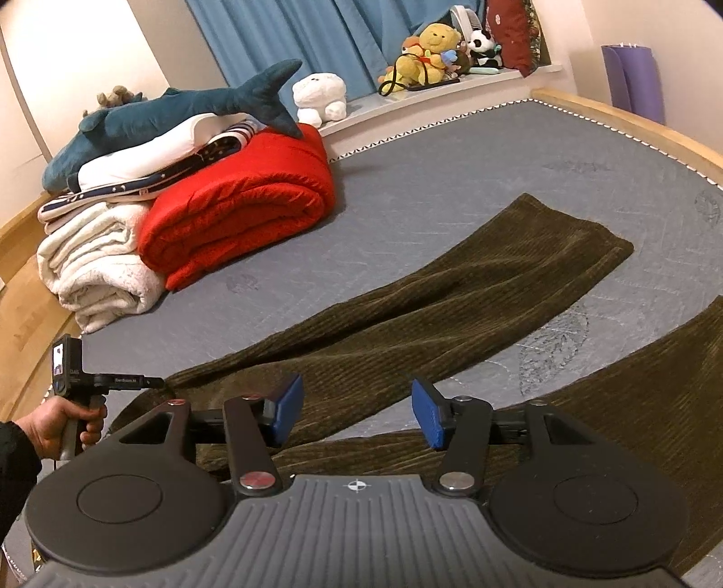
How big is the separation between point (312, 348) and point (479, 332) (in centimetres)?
24.0

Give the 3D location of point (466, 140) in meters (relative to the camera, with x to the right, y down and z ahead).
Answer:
(0.340, -0.529, 0.955)

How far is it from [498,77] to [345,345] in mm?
1265

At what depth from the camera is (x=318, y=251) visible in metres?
0.779

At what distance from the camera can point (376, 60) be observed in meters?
1.535

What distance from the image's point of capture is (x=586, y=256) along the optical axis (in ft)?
1.340

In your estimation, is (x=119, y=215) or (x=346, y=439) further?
(x=119, y=215)

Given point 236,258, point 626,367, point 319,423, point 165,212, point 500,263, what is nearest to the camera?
point 626,367

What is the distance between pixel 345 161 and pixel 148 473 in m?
1.335

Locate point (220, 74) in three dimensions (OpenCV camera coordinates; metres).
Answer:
(-0.855, -1.432, 1.610)

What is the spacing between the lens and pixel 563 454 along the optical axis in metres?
0.060

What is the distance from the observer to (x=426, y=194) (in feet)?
2.545

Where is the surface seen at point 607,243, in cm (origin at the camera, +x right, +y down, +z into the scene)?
(37.1, -9.5, 40.5)

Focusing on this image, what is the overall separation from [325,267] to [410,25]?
168.9 centimetres

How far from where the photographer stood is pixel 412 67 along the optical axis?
1194mm

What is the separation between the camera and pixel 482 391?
0.359 meters

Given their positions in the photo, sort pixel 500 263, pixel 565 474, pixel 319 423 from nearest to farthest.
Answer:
1. pixel 565 474
2. pixel 319 423
3. pixel 500 263

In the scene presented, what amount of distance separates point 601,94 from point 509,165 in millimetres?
818

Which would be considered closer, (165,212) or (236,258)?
(165,212)

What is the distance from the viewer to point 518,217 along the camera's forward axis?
20.78 inches

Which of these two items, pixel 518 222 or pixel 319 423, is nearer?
pixel 319 423

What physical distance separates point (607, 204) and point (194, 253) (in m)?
1.052

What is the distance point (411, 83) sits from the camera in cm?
126.1
